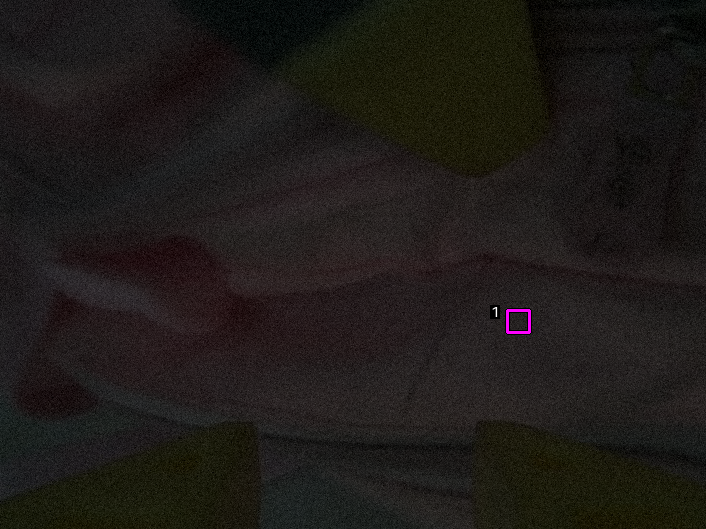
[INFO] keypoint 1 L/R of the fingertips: Right.
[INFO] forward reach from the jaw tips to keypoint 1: 4.1 cm.
